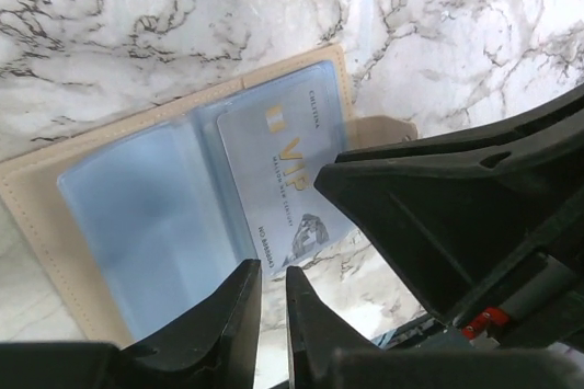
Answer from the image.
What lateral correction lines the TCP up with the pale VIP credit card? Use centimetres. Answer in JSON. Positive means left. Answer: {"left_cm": -0.5}
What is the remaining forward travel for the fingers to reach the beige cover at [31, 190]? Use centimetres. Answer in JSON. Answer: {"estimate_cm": 2.6}
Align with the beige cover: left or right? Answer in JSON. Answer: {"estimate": "left"}
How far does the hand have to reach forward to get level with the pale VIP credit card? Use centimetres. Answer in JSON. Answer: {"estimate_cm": 7.7}
